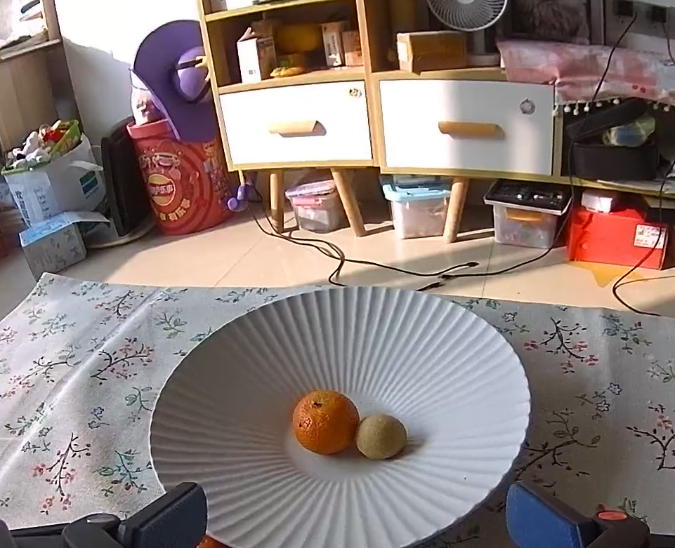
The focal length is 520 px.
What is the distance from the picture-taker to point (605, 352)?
1.038ft

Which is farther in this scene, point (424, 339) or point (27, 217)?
point (27, 217)

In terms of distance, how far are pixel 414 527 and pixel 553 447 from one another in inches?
4.29

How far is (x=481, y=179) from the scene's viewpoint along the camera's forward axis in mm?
1142

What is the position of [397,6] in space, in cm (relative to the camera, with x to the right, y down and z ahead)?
(12.8, -61.4, 107.2)

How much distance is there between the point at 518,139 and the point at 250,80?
0.607m

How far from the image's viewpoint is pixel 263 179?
1.319m

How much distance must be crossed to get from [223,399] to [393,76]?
880mm

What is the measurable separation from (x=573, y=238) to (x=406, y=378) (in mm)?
896

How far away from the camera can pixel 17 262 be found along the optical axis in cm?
155.8

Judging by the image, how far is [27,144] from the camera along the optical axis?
1.400m

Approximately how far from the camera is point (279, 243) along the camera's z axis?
4.263 feet

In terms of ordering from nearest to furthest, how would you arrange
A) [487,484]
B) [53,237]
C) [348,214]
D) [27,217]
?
[487,484] < [348,214] < [53,237] < [27,217]

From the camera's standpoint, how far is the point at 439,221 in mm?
1208

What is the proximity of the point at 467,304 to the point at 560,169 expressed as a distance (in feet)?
2.462

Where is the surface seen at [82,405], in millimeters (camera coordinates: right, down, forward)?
(-188, 89, 341)

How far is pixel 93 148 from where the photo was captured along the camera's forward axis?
1584mm

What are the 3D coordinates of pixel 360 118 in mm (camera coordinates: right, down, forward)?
(47, -337, 1098)

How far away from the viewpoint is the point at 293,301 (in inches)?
14.13

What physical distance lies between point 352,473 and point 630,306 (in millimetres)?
866

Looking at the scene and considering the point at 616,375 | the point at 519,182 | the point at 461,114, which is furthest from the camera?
the point at 519,182

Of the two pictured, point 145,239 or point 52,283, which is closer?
point 52,283

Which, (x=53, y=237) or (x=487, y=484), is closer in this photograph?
(x=487, y=484)
